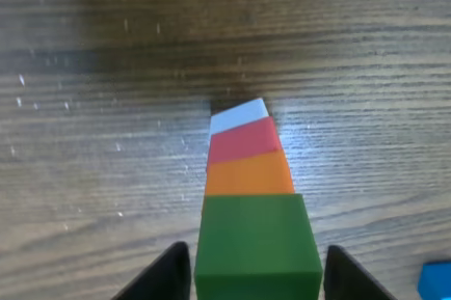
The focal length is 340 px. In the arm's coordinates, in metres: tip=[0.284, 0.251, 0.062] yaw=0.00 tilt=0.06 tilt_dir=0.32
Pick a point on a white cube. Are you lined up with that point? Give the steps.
White cube: at (238, 114)
Going straight down, the gripper lands at: (256, 261)
Offset right in the image ≈ -0.006 m
Offset up in the image ≈ 0.021 m
Image right, in the arm's axes = (cos(yaw), sin(yaw)) = (cos(0.00), sin(0.00)) = (1.000, 0.000)
Image up, in the arm's axes = (-sin(yaw), cos(yaw)) = (0.000, 1.000)
Move = offset right × image right + offset up × image up = -0.006 × (1.000, 0.000) + 0.021 × (0.000, 1.000) = (-0.006, 0.021) m
Target = tip + move = (0.284, 0.251) + (-0.006, 0.021) = (0.278, 0.272) m
Length of the move = √((-0.006)² + 0.021²) = 0.022 m
Lined up (within 0.02 m)? 0.022 ≥ 0.02, so no
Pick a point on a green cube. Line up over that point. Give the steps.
Green cube: at (257, 236)
Going straight down, the gripper lands at: (256, 261)
Offset right in the image ≈ -0.001 m
Offset up in the image ≈ 0.021 m
Image right, in the arm's axes = (cos(yaw), sin(yaw)) = (cos(0.00), sin(0.00)) = (1.000, 0.000)
Image up, in the arm's axes = (-sin(yaw), cos(yaw)) = (0.000, 1.000)
Move = offset right × image right + offset up × image up = -0.001 × (1.000, 0.000) + 0.021 × (0.000, 1.000) = (-0.001, 0.021) m
Target = tip + move = (0.284, 0.251) + (-0.001, 0.021) = (0.283, 0.272) m
Length of the move = √((-0.001)² + 0.021²) = 0.021 m
Lined up before moving (within 0.02 m)? 0.021 ≥ 0.02, so no
